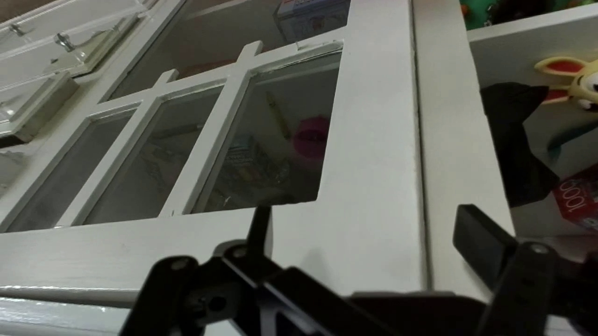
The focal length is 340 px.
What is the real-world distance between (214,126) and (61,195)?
0.239 meters

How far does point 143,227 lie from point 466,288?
0.743ft

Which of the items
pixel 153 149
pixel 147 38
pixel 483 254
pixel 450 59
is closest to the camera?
pixel 483 254

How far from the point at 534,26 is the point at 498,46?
3.2 centimetres

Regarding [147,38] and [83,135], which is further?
[147,38]

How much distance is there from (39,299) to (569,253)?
640 millimetres

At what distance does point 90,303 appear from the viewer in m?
0.257

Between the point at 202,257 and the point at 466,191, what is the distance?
6.73 inches

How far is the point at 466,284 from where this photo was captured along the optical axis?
176 mm

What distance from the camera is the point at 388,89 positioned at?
10.11 inches

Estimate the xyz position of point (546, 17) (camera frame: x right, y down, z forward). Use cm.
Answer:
(22.9, -14.4, 32.1)

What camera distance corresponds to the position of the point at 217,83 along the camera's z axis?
403mm

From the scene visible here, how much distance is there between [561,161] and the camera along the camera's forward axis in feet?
1.410

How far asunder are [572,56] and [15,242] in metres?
0.561

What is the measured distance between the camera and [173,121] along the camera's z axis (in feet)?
1.374

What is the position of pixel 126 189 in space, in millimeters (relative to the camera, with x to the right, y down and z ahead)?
(-182, 20, 357)

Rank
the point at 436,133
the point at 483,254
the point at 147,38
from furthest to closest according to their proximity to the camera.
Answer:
the point at 147,38 > the point at 436,133 > the point at 483,254

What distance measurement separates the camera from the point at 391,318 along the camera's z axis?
0.287 ft

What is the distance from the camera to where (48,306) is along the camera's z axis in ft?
0.857

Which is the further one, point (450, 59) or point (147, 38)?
point (147, 38)

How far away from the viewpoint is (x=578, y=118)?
37.3cm

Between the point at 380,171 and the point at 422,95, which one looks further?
the point at 422,95

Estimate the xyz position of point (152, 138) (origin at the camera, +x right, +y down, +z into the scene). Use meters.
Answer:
(-0.178, -0.038, 0.407)
